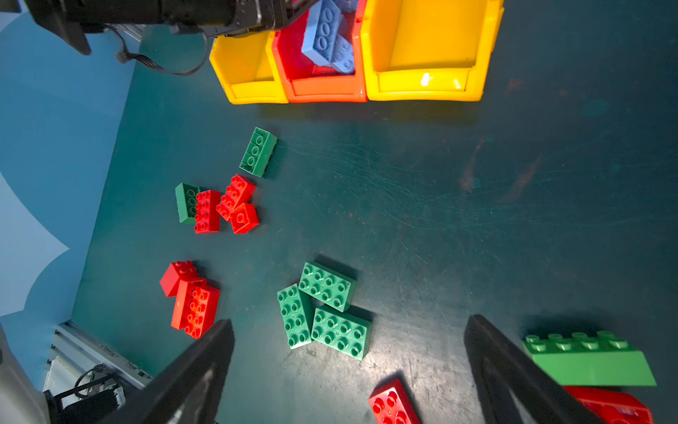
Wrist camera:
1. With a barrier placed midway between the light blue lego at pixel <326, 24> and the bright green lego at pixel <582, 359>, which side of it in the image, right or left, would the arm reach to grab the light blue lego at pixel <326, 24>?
Left
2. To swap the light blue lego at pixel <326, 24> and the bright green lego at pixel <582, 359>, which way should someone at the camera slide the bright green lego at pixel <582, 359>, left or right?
Left
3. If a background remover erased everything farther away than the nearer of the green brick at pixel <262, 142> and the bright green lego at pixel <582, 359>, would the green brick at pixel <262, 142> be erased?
Yes
